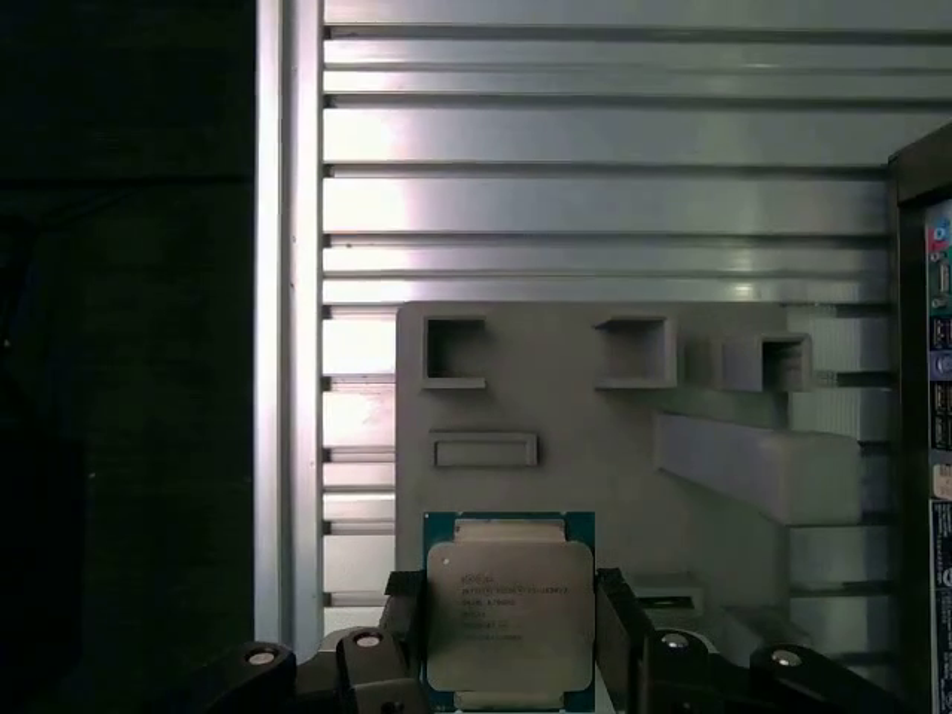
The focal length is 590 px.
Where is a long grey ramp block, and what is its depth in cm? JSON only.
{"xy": [801, 476], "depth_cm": 18.6}
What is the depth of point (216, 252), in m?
1.158
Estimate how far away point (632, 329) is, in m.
0.320
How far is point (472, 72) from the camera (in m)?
0.335
